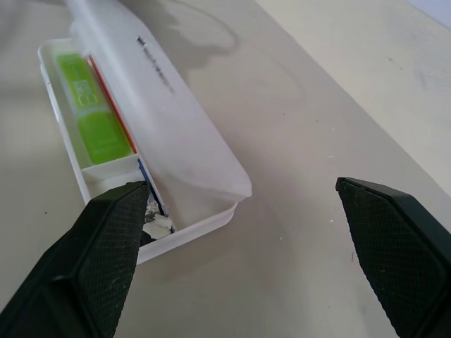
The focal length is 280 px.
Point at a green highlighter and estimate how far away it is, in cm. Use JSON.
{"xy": [102, 134], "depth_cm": 18.8}
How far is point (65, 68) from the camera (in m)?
0.215
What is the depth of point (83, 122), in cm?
19.2
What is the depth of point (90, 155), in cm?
17.9
